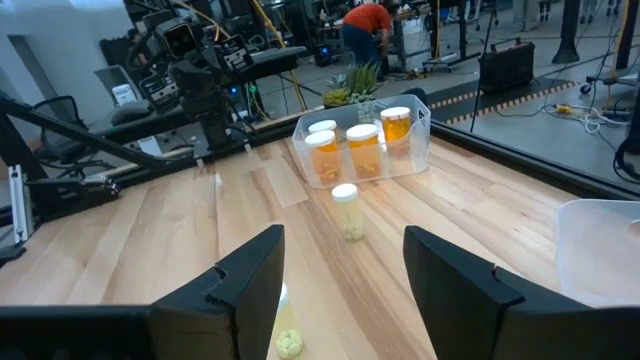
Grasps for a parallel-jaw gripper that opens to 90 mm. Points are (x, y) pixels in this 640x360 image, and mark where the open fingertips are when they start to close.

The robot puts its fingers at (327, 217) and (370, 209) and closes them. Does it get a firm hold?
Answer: Yes

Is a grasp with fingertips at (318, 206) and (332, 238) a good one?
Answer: No

